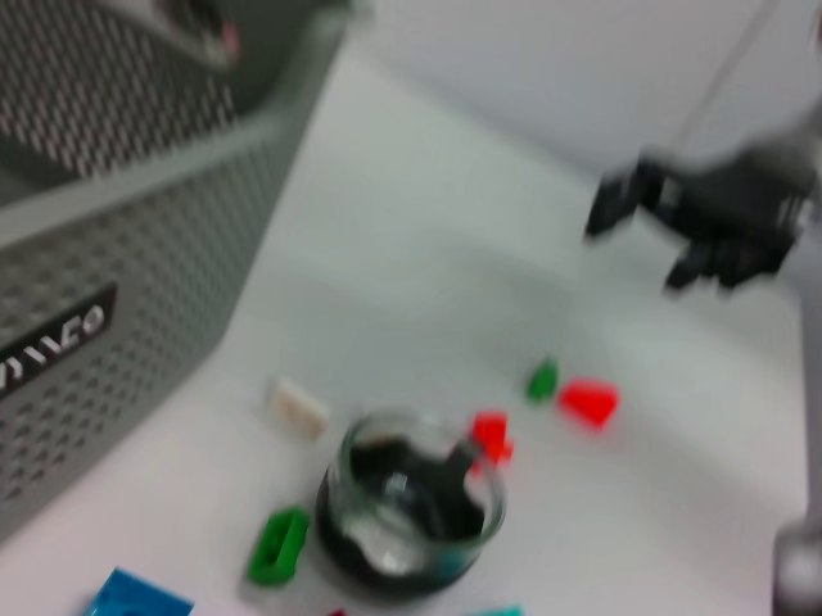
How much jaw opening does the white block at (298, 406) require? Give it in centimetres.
Around 1.8 centimetres across.

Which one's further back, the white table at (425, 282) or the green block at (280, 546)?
I think the white table.

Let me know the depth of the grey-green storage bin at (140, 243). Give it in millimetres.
Close to 248 millimetres.

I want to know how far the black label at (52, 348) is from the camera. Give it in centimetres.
Estimated at 23.3 centimetres.

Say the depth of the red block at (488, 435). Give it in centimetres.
It's about 41.9 centimetres away.

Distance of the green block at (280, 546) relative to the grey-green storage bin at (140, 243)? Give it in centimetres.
It comes to 14.1 centimetres.

